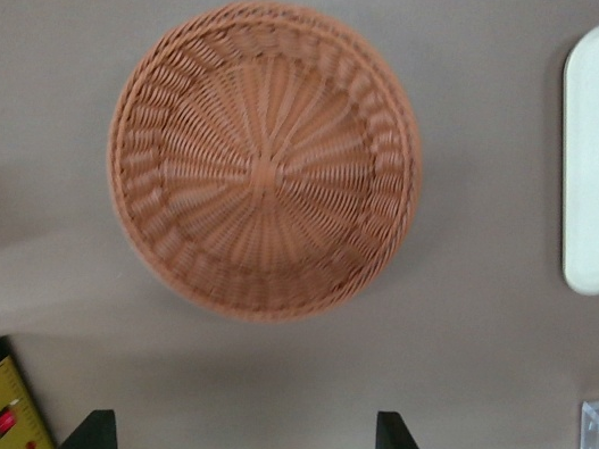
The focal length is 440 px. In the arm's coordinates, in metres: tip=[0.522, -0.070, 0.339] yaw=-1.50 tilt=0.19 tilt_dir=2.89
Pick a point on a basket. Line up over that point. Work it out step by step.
Basket: pixel (265, 148)
Where the gripper would land: (287, 222)
Gap right in the picture ≈ -0.022 m
Gap up in the picture ≈ 0.076 m
Picture right, in the arm's axes = (cos(yaw), sin(yaw)) = (cos(-1.50), sin(-1.50)) = (0.071, -0.997)
Picture up, in the arm's axes = (-sin(yaw), cos(yaw)) = (0.997, 0.071)
Move = gap right × picture right + gap up × picture up = -0.022 × (0.071, -0.997) + 0.076 × (0.997, 0.071) = (0.074, 0.027) m
Target = tip + move = (0.522, -0.070) + (0.074, 0.027) = (0.596, -0.043) m
Length of the move = √(0.074² + 0.027²) = 0.079 m
Lined up already (within 0.02 m)? 0.079 ≥ 0.02, so no
